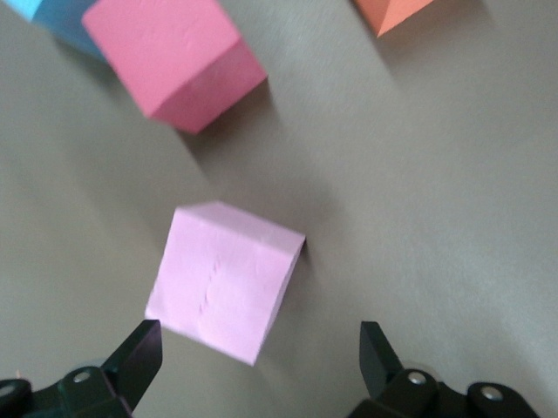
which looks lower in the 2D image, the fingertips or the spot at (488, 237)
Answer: The fingertips
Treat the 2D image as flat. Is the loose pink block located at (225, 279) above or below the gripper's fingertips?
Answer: Above
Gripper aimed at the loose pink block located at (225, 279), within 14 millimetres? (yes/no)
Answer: No
